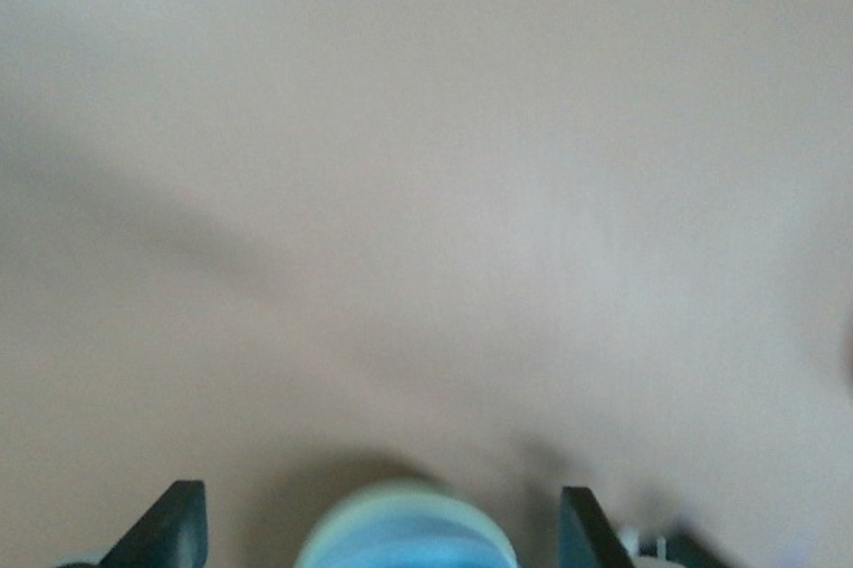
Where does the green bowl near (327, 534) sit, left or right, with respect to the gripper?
Left.
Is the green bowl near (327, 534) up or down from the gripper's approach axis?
Down.
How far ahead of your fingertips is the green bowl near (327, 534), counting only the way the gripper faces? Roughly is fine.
Around 0.14 m.
